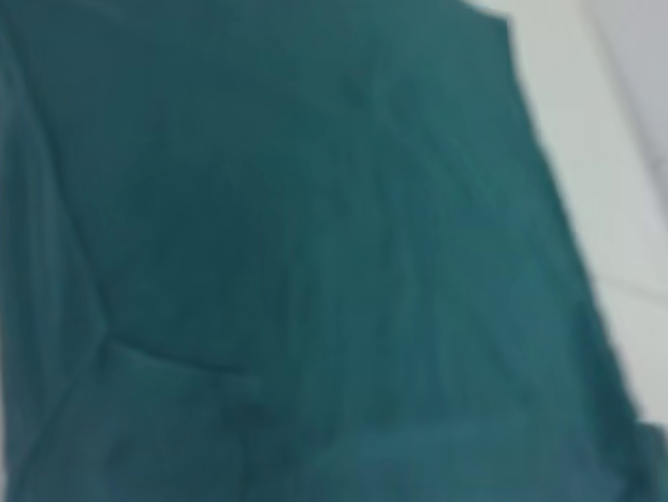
Need to know the nearer one: the spot at pixel x=403, y=235 or the spot at pixel x=162, y=166.
spot at pixel x=162, y=166
Estimate the true distance between the spot at pixel x=311, y=436 and the spot at pixel x=162, y=166. Report lengths in millimetres.
140
How long would a straight line from the spot at pixel x=511, y=377 to the spot at pixel x=601, y=58 be, in millimetres?
612
What's the camera's distance to the spot at pixel x=601, y=58, in millimetres?
871
